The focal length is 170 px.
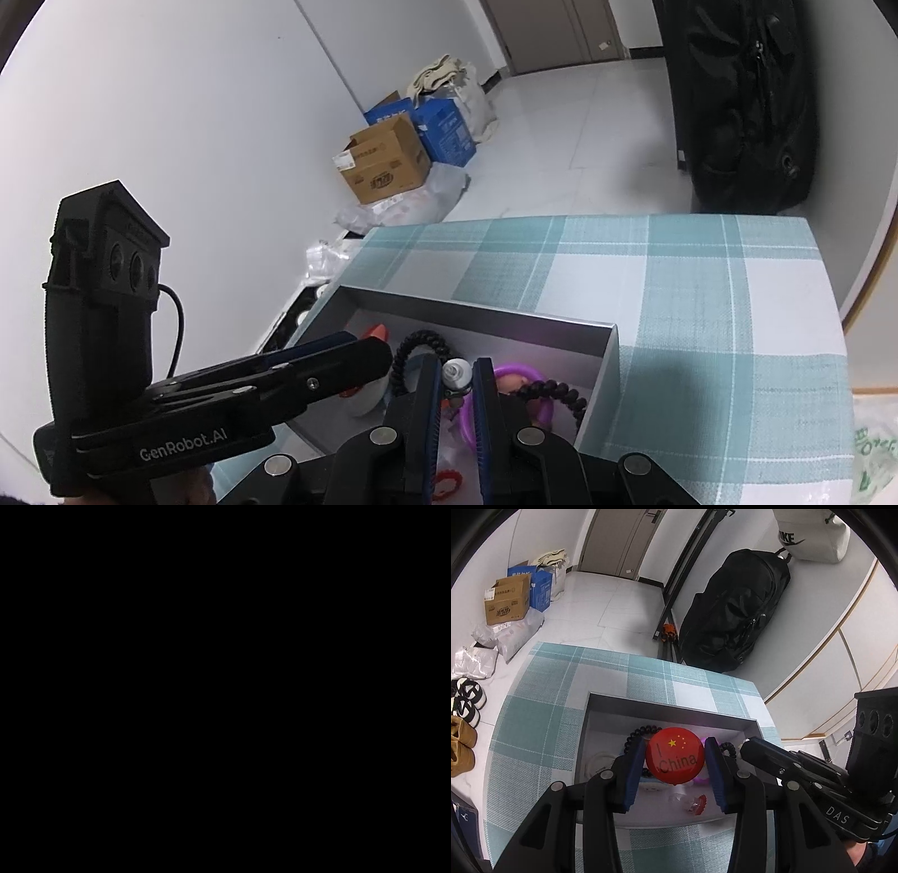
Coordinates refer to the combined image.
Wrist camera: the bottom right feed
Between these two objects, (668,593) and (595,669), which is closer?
(595,669)

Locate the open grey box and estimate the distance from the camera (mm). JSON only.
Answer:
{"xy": [663, 709], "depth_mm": 152}

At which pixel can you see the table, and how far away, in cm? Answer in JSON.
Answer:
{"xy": [543, 711], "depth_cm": 15.1}

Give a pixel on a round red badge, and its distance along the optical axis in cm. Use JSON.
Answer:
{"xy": [674, 756], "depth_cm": 11.4}

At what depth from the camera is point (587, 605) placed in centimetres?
109.1

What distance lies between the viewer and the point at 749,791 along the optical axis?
63 millimetres

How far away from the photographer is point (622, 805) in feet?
0.204

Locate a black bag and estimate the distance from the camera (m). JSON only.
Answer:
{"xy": [733, 612], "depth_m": 0.379}

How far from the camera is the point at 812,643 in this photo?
29.3cm

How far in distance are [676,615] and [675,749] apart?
1288 mm

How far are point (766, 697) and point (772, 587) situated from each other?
0.968 ft

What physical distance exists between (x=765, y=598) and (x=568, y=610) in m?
1.252

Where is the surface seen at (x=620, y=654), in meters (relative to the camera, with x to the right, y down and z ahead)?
(-0.086, -0.073, 0.260)

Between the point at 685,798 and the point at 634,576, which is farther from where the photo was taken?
the point at 634,576

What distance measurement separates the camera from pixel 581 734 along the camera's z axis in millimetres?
106

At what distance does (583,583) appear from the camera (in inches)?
52.86

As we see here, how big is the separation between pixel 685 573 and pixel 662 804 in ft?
3.205

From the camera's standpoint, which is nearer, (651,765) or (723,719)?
(651,765)

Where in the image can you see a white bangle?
[598,759]

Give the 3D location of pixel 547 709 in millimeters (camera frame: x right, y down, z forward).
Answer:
(-141, 10, 155)

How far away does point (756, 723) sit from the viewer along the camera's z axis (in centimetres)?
18.5

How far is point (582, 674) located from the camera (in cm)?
20.5

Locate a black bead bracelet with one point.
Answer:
(636, 734)
